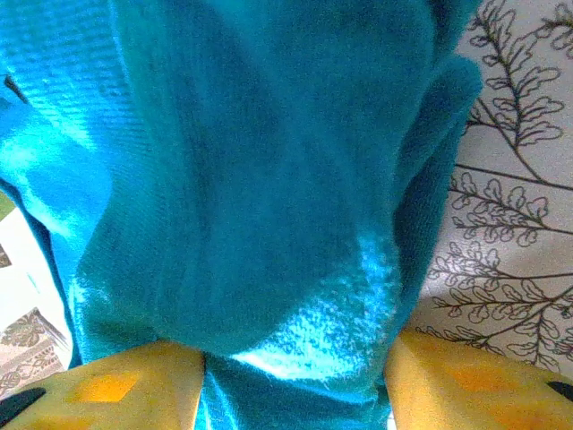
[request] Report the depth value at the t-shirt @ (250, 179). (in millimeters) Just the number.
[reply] 72
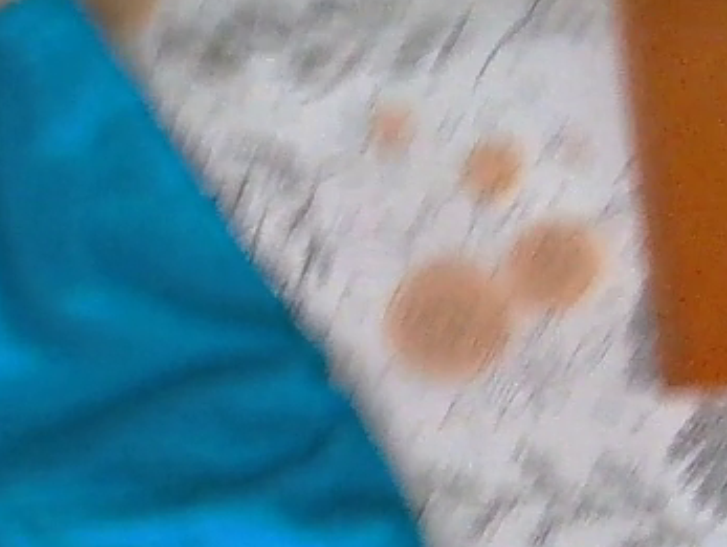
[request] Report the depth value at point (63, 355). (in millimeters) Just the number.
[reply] 247
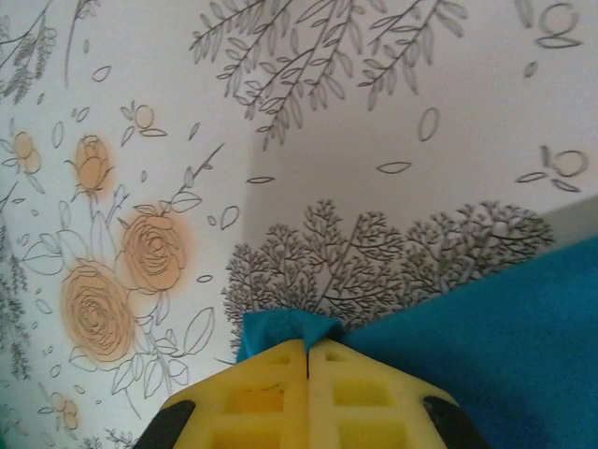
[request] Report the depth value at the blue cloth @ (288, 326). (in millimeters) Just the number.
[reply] 101
